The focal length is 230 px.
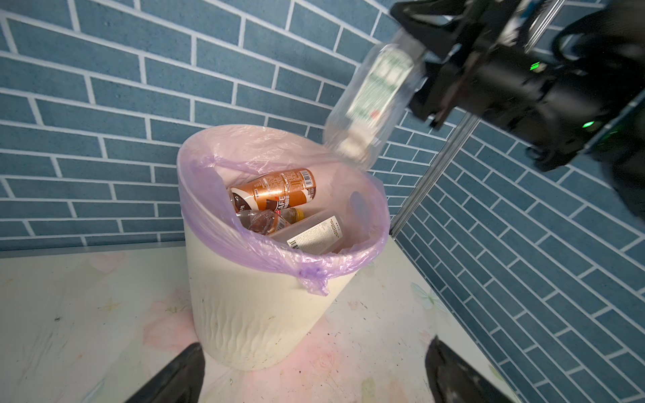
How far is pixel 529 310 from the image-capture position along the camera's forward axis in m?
0.566

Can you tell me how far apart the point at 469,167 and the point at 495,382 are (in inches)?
20.70

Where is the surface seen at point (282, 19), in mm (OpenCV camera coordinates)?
(-48, -286, 345)

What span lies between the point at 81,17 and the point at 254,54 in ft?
0.667

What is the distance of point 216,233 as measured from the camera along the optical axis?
0.590 ft

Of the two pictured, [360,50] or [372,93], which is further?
[360,50]

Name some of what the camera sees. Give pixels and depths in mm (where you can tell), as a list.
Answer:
- white-labelled bottle (314, 235): 294 mm
- cream ribbed bin (244, 314): 243 mm
- green-and-white label (374, 93): 224 mm
- crushed clear bottle (262, 222)
- brown-labelled bottle (276, 190): 353 mm

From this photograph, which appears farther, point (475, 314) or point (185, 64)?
point (475, 314)

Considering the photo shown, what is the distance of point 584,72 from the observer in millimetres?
176

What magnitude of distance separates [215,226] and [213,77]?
292 mm

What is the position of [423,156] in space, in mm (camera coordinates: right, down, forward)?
(340, -183, 703)

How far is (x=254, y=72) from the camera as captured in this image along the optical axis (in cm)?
37.6

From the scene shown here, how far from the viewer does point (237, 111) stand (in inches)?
15.96

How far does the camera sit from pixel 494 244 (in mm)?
623

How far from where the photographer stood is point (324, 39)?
38.5 centimetres

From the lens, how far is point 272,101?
41.9 cm

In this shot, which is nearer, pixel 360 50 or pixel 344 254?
pixel 344 254

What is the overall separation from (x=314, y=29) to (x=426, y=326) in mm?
662
